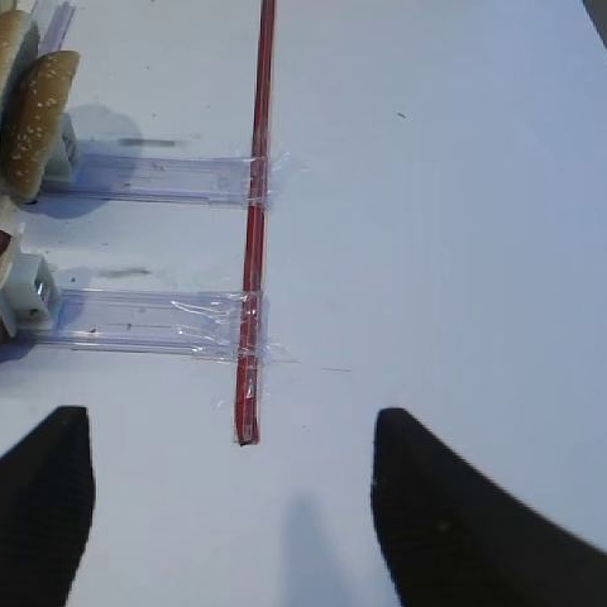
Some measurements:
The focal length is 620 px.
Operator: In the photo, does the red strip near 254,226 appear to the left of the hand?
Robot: no
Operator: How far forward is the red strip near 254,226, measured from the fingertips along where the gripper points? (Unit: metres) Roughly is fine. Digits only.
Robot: 0.26
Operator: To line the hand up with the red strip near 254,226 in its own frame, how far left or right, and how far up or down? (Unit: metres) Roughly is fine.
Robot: 0.01 right and 0.03 down
